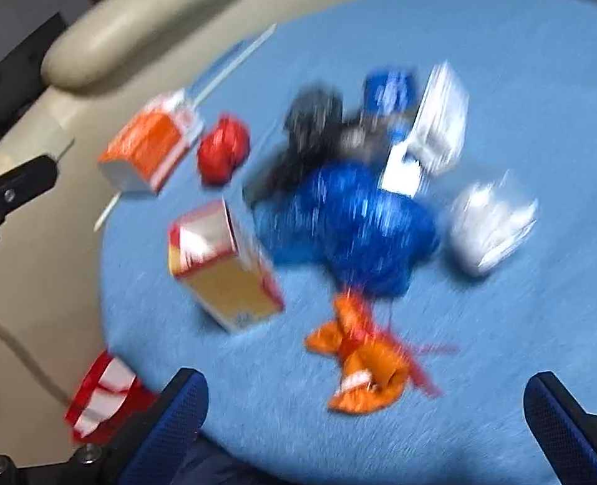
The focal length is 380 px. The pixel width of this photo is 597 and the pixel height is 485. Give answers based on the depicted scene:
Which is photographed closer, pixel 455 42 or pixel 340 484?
pixel 340 484

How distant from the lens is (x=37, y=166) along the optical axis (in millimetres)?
169

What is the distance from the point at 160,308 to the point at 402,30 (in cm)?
49.9

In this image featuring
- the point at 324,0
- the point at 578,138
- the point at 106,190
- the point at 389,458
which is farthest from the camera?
the point at 324,0

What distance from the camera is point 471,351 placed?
20.0 centimetres

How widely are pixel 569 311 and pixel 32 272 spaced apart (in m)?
0.806

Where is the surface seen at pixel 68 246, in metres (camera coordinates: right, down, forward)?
(-0.453, 0.004, 0.656)

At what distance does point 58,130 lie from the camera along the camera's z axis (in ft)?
1.891

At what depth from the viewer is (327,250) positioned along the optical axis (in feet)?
0.797

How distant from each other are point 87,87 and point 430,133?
612 millimetres

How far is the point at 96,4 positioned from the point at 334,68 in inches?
153.51

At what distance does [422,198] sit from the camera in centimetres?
28.6

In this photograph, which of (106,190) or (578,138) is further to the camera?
(106,190)

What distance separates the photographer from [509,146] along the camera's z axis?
28.3cm

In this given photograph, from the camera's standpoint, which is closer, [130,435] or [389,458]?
[130,435]

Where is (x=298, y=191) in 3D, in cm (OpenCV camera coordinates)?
(0.0, -3.5, 26.9)

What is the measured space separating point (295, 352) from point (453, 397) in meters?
0.106

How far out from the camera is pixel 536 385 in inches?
3.43

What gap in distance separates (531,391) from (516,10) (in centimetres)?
60.1

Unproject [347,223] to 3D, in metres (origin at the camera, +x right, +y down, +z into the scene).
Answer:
(0.028, -0.011, 0.224)

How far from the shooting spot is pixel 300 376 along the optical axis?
0.774 ft

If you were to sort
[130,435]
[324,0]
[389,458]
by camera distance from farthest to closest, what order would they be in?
[324,0] → [389,458] → [130,435]

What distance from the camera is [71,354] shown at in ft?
2.369
